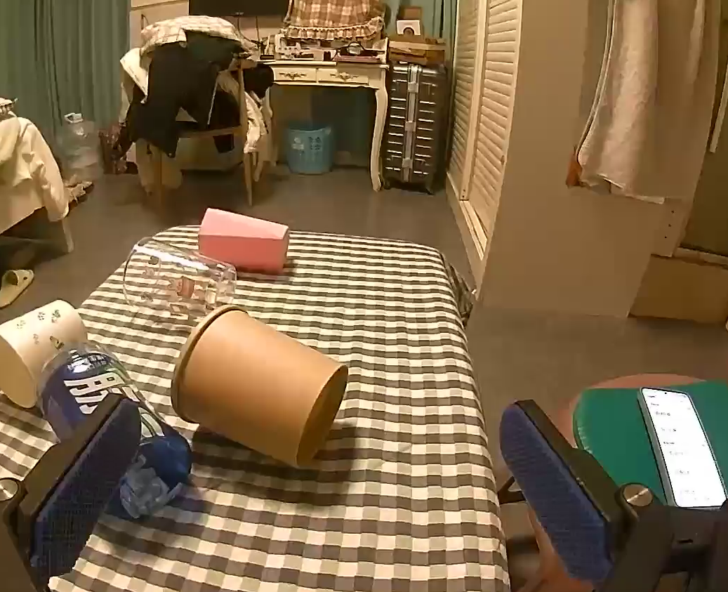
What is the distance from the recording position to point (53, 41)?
7.740ft

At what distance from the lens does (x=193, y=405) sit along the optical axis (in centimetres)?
24.2

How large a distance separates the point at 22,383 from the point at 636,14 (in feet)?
4.792

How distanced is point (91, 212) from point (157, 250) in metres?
1.968

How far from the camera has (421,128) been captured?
2.194 meters

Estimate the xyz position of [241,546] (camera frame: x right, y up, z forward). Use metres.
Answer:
(-0.066, -0.143, 0.209)

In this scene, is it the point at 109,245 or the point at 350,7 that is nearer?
the point at 109,245

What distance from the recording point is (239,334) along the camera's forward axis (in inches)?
10.02

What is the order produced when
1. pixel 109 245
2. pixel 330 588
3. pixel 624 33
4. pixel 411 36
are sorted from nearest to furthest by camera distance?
pixel 330 588 < pixel 624 33 < pixel 109 245 < pixel 411 36

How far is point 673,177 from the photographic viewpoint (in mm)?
1104

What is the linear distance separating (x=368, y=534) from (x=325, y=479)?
0.159ft

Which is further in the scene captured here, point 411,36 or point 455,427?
point 411,36

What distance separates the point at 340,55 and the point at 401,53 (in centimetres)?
33.4

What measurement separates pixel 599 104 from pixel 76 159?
8.908ft

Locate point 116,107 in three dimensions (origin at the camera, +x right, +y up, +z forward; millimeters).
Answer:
(-1859, 1429, 2678)

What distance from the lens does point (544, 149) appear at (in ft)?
3.700

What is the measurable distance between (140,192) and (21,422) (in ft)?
7.309

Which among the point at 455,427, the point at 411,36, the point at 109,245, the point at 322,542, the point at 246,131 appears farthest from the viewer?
the point at 411,36

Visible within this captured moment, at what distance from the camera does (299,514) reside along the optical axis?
0.234 m

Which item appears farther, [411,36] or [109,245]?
[411,36]

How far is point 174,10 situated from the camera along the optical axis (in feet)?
7.397

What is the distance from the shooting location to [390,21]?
7.299ft

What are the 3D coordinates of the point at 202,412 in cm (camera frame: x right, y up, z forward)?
(-9.6, -7.2, 24.2)
